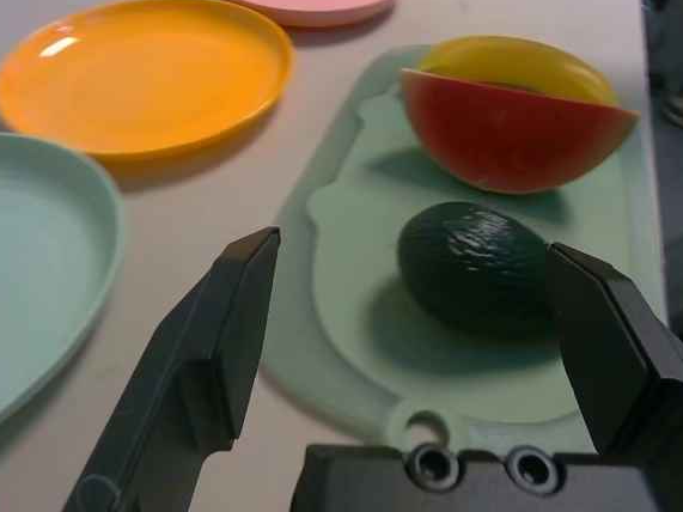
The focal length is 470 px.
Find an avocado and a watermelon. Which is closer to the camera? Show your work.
Avocado: pixel (473, 263), depth: about 17.6 cm
Watermelon: pixel (505, 140), depth: about 23.3 cm
Comparison: 17.6 < 23.3
Answer: avocado
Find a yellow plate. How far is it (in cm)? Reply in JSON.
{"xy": [151, 75], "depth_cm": 33.9}
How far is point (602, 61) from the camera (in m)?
0.394
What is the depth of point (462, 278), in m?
0.177
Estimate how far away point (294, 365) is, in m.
0.202
